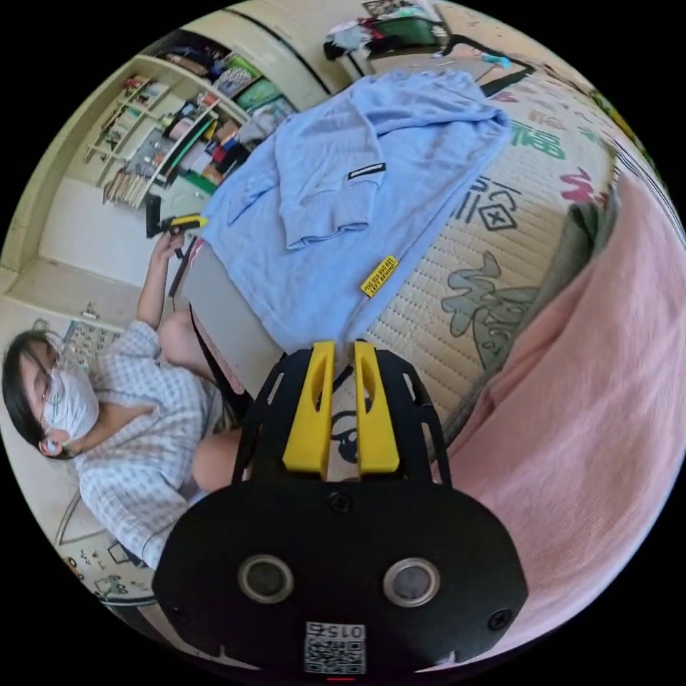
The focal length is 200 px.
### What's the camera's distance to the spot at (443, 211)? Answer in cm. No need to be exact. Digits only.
18

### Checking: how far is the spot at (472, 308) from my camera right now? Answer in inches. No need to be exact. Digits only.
7

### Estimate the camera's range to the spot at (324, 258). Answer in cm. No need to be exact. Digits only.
24

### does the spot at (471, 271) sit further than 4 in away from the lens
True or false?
true

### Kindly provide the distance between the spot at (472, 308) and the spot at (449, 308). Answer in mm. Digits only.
23

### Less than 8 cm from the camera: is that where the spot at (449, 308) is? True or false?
false

